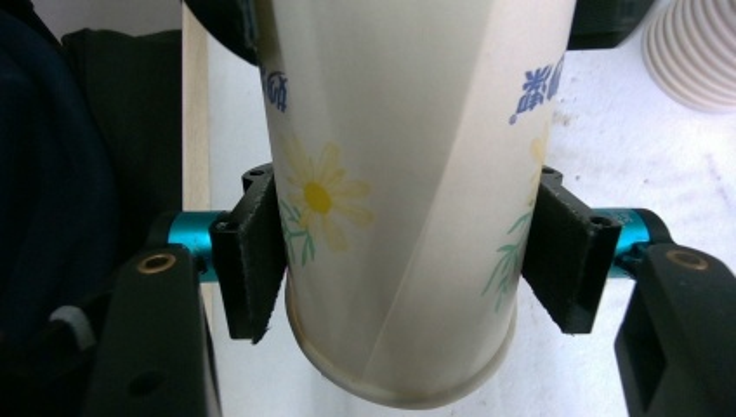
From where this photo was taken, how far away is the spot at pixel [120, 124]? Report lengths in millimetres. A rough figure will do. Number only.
290
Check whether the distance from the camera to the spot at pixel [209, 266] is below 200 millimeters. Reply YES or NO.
YES
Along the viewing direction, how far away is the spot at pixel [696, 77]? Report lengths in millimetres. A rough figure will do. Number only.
196
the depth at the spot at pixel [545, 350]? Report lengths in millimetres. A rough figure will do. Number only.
169
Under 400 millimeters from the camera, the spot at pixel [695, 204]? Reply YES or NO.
YES
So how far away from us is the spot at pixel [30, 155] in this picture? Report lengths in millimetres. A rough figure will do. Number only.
232
